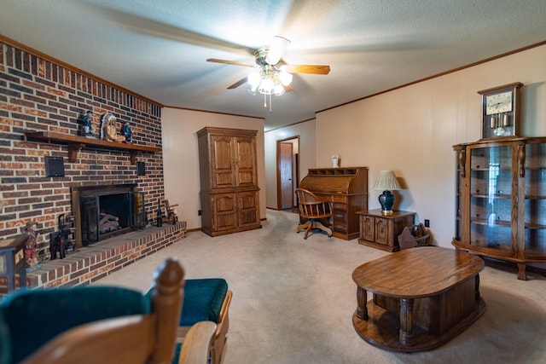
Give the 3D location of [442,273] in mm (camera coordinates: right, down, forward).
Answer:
(1220, 658, 1771)

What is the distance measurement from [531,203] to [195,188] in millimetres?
4840

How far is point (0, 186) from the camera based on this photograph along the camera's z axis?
2.19 meters

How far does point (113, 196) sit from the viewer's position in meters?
3.58

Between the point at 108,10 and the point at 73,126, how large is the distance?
5.36ft

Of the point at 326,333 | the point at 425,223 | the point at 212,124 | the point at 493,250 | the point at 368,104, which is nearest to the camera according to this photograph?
the point at 326,333

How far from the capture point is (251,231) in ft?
15.5

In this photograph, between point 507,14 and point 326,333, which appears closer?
point 326,333

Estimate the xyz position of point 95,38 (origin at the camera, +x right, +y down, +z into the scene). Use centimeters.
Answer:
(-164, -132, 227)

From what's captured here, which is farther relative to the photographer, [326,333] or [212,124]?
[212,124]

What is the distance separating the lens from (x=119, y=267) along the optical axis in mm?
2938

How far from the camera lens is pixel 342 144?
4.79 m

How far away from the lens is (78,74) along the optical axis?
9.67 feet

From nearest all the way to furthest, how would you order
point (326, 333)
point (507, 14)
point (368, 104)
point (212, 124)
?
point (326, 333) → point (507, 14) → point (368, 104) → point (212, 124)

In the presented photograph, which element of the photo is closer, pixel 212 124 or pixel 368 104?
pixel 368 104

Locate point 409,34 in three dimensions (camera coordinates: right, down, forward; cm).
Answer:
(130, -140, 233)

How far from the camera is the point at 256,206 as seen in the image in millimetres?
4930

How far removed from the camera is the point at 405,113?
12.4 ft

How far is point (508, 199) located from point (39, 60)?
16.8ft

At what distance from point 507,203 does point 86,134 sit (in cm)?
487

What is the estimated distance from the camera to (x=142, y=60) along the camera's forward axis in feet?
8.96

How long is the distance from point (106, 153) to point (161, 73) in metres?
1.33

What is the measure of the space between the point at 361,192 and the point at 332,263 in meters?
1.71
